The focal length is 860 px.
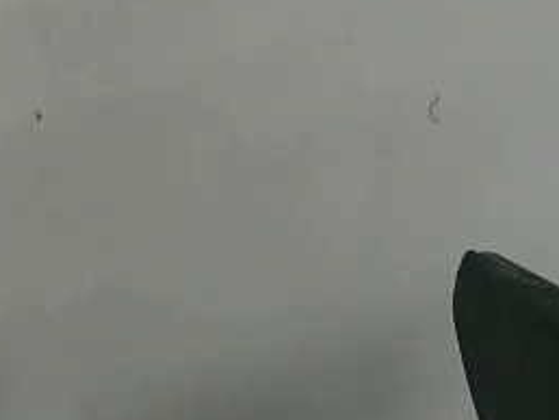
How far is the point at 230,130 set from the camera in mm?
247

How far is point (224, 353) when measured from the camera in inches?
9.09

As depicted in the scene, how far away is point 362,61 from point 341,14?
0.017m

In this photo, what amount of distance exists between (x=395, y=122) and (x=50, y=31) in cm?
10.6

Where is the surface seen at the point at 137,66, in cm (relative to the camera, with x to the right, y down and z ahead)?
(-4.1, -4.2, 24.3)

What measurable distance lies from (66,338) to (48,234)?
2.8 cm

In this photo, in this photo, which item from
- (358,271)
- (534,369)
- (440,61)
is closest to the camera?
(534,369)

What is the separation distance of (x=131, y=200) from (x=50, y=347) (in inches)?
1.76

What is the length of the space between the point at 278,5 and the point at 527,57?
0.282ft

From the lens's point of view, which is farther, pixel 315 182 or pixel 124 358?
pixel 315 182

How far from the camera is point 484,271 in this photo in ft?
0.460

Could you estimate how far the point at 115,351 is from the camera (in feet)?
0.729

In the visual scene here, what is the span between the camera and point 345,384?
24.0cm

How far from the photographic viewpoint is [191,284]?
23.3 cm

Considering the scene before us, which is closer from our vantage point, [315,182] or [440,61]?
[315,182]

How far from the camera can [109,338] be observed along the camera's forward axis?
223 mm

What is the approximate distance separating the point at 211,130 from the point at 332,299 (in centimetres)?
5.9

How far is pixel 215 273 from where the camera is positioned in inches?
9.27

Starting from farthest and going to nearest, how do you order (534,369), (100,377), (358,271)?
(358,271), (100,377), (534,369)

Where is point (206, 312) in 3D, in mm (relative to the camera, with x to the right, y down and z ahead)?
(-20, 28, 232)

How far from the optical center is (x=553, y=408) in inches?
4.47

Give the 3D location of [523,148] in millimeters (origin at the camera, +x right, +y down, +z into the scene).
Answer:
(77, -20, 276)
